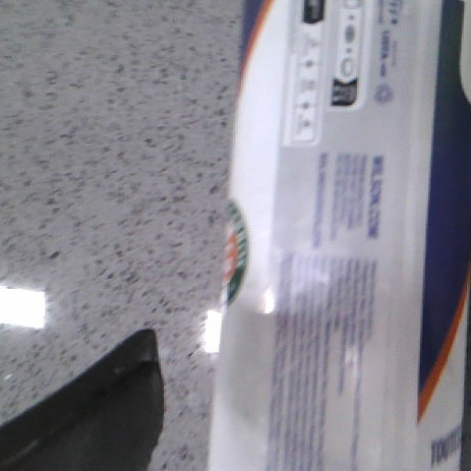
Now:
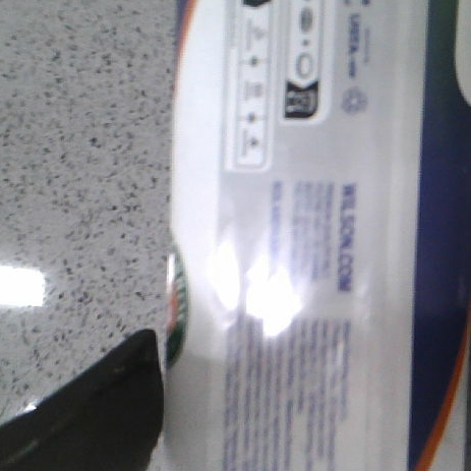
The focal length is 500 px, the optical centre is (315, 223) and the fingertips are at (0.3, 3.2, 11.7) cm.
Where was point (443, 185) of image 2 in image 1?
[449, 161]
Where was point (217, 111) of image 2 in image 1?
[278, 101]
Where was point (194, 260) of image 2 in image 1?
[254, 218]
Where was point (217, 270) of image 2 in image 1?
[274, 220]
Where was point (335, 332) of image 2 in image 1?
[365, 268]
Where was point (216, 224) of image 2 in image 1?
[273, 187]
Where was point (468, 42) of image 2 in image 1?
[470, 55]
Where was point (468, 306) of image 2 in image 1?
[468, 260]
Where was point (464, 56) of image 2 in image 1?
[467, 66]
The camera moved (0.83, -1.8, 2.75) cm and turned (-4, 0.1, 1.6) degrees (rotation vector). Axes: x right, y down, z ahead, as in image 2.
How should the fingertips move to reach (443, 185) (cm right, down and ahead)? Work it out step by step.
In image 1: (449, 161)
Lens distortion: small
Without the rotation = (449, 161) rotated by (4, -0.1, -1.6) degrees = (447, 121)
Disparity in y = 121 - 185 = -64 px
Pixels from centre = 121 - 223 = -102 px
Depth = (focal length · move down - pixels from centre · move ahead) / disparity = (500 · (-1.8) - (-102) · 2.75) / (-64) = (-900 - (-280.5)) / (-64) = -619.5 / (-64) = 9.7 cm
Right of the camera = (x - centre x) · depth / focal length = (443 - 315) · 9.7 / 500 = 2.5 cm
Down from the camera = (y - centre y) · depth / focal length = (185 - 223) · 9.7 / 500 = -0.7 cm
Offset = (right, down, depth) - fingertips = (2.5, -0.7, 9.7) - (0.3, 3.2, 11.7) = (2.2, -3.9, -2.0) cm
Between the fingers? no
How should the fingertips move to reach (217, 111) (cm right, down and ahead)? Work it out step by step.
In image 1: (278, 101)
Lens distortion: small
Without the rotation = (278, 101) rotated by (4, -0.1, -1.6) degrees = (272, 64)
Disparity in x = 272 - 217 = 55 px
Pixels from centre = 272 - 315 = -43 px
Depth = (focal length · move right - pixels from centre · move ahead) / disparity = (500 · 0.83 - (-43) · 2.75) / 55 = (415 - (-118.25)) / 55 = 533.25 / 55 = 9.7 cm
Right of the camera = (x - centre x) · depth / focal length = (217 - 315) · 9.7 / 500 = -1.9 cm
Down from the camera = (y - centre y) · depth / focal length = (111 - 223) · 9.7 / 500 = -2.2 cm
Offset = (right, down, depth) - fingertips = (-1.9, -2.2, 9.7) - (0.3, 3.2, 11.7) = (-2.2, -5.4, -2.0) cm
Between the fingers? no
